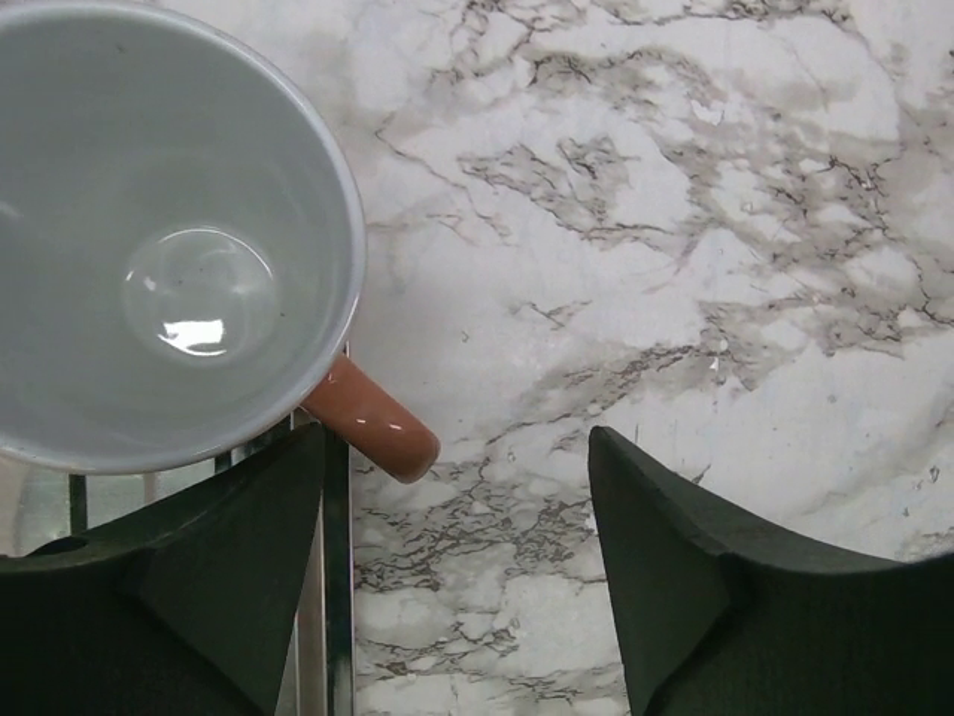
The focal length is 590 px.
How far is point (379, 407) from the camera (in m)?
0.13
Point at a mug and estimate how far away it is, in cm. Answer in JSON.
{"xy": [184, 224], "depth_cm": 15.2}
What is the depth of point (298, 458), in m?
0.13
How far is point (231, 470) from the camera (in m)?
0.11
